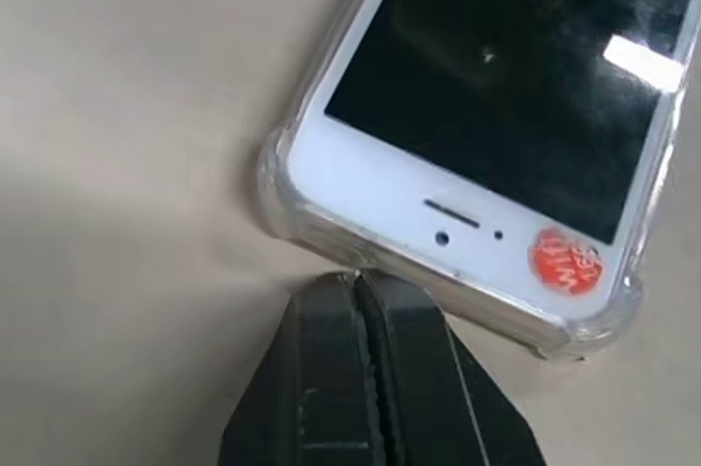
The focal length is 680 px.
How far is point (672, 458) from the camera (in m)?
0.096
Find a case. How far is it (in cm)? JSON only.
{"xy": [301, 222], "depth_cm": 9.8}
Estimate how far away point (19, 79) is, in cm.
10.4
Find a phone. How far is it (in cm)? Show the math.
Position in the image: (472, 145)
Opposite edges: (335, 29), (678, 117)
Span in pixels = sqrt((678 - 335)^2 + (117 - 29)^2) = 354 px
Physical span ≈ 5.8 cm
Depth = focal length * physical span / span in pixels = 680 * 5.8 / 354 = 11.1 cm
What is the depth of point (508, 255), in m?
0.098
